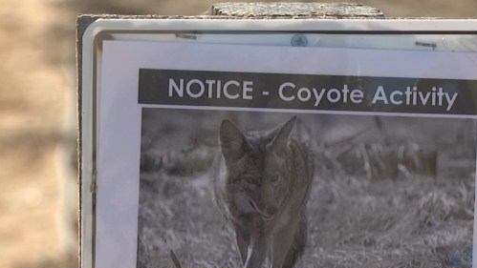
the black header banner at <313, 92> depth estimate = 75.9 centimetres
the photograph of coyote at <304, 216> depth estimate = 76.8 centimetres
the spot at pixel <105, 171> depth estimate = 75.5 centimetres
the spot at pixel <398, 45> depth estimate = 75.8 centimetres
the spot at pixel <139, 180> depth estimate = 75.6 centimetres
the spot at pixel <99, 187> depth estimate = 75.5 centimetres
